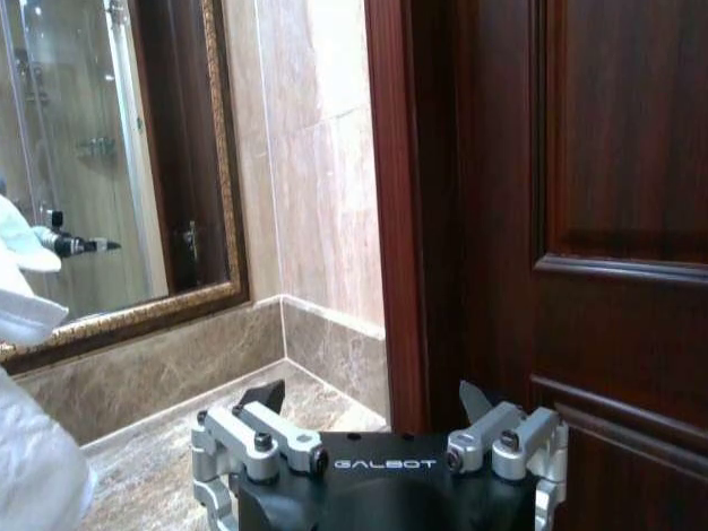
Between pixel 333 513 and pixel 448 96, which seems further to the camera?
pixel 448 96

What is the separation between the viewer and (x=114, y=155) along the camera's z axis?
2.103 m

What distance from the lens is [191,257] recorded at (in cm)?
175.4

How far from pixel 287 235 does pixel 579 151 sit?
59.5 cm

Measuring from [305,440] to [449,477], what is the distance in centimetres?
4.8

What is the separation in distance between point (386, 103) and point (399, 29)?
0.248 ft

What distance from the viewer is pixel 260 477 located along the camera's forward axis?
11.4cm

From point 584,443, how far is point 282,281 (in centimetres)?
65.7

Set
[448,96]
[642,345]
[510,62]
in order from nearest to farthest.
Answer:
[642,345] < [510,62] < [448,96]

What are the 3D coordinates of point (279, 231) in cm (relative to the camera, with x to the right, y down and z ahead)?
(-17.8, -6.3, 88.3)

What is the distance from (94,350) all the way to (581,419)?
0.805 metres

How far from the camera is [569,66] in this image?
0.455 m

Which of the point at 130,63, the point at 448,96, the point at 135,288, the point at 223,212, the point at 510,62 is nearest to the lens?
the point at 510,62

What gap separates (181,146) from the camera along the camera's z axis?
1703 millimetres

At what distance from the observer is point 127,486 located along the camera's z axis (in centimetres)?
55.6

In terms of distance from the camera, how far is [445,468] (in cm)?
12.0

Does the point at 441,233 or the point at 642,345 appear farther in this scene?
the point at 441,233

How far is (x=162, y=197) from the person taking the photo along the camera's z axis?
167.8cm

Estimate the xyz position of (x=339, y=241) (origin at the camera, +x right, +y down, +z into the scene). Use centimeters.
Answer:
(-2.8, -3.6, 70.9)

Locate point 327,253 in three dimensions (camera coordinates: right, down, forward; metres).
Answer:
(-0.054, -0.019, 0.748)

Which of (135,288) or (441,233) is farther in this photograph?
(135,288)

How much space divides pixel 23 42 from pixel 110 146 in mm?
480

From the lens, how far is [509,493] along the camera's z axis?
11.3cm
